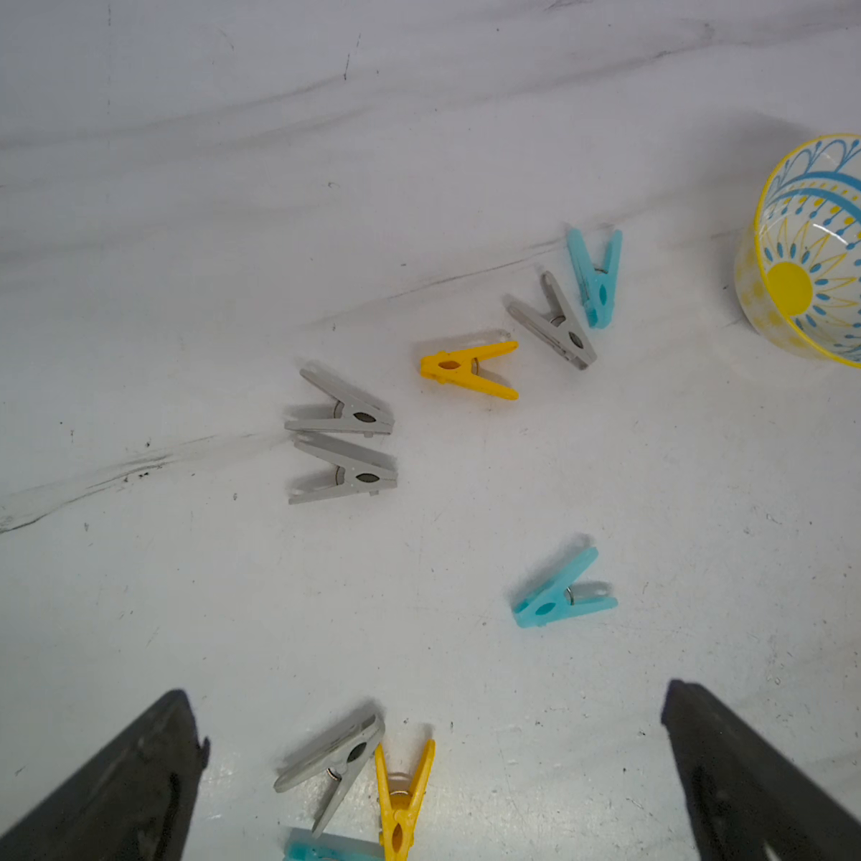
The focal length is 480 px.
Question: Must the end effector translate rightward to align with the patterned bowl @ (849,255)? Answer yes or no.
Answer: Yes.

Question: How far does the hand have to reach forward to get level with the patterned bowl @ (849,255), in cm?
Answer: Around 24.3 cm.

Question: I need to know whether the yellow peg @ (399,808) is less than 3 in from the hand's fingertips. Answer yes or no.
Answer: No.

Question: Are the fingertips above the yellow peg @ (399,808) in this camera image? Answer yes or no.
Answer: Yes.

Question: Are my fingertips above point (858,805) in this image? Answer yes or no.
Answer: Yes.

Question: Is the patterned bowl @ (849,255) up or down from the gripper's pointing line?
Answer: Up.

